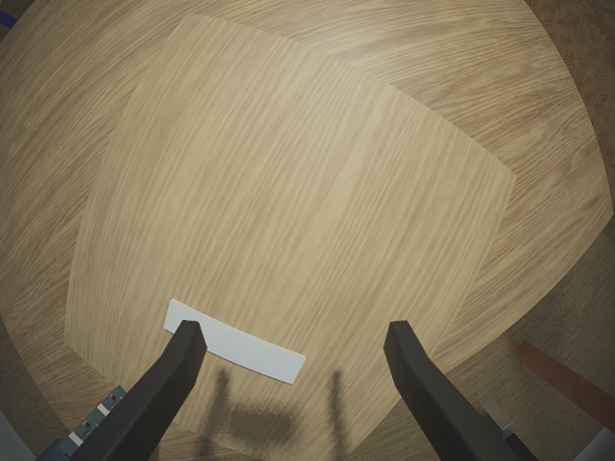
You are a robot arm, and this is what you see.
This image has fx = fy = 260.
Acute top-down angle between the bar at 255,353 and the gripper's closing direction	23°
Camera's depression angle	85°
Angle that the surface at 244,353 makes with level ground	0°
